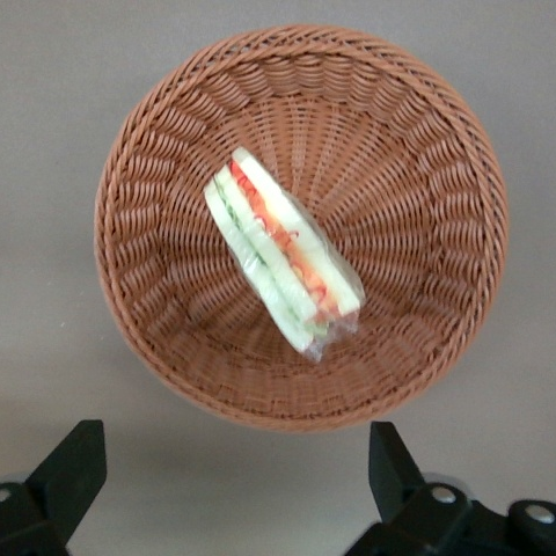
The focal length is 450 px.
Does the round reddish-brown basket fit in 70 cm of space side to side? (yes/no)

Yes

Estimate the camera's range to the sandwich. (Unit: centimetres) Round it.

28

